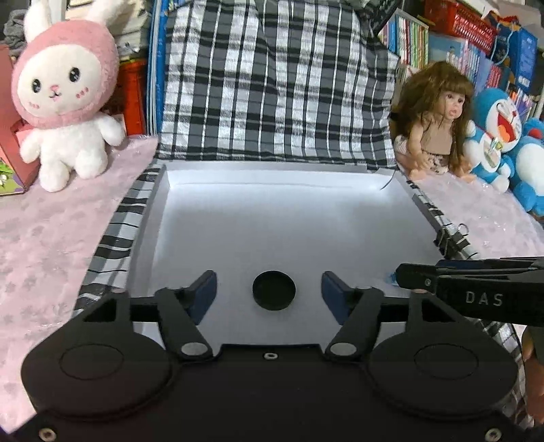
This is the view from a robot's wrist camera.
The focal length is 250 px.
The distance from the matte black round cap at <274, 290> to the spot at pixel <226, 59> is 33 cm.
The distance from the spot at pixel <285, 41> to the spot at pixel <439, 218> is 35 cm.
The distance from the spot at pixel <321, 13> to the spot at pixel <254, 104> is 21 cm.
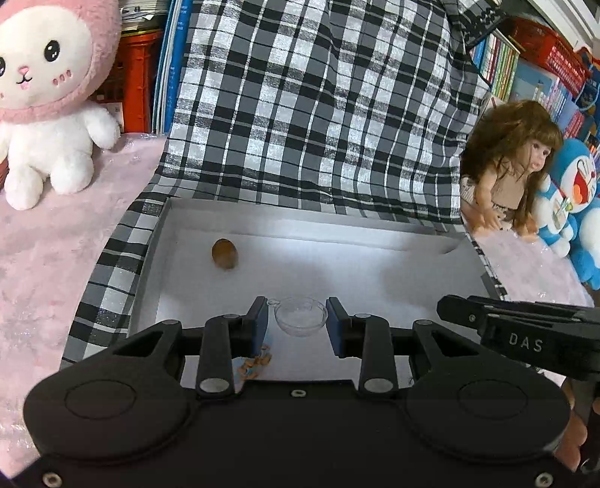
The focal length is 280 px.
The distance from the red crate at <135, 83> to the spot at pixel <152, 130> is 7 cm.
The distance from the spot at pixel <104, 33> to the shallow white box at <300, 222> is 25 cm.
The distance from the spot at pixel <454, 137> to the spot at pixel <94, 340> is 46 cm.
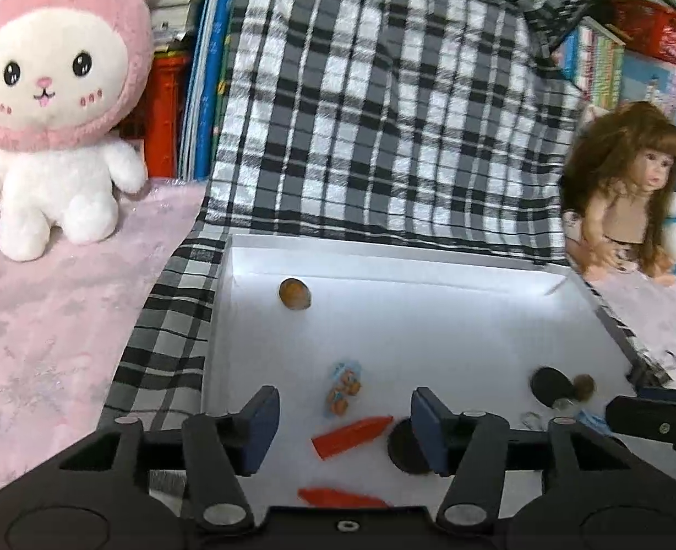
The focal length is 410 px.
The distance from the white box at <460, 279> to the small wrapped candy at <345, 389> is 16 cm.
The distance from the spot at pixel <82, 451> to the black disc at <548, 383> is 27 cm.
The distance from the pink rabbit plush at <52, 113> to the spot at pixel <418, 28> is 35 cm.
